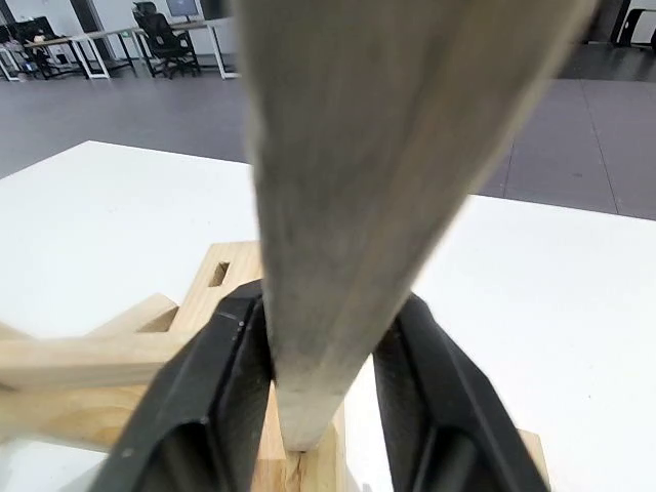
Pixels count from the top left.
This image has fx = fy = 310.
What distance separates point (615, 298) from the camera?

259 mm

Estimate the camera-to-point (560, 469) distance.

176 mm

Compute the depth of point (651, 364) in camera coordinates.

216 mm

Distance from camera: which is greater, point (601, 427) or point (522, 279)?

Point (522, 279)

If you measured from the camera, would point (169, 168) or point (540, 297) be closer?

Point (540, 297)

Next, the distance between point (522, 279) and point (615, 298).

70 mm

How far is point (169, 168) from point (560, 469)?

620 mm

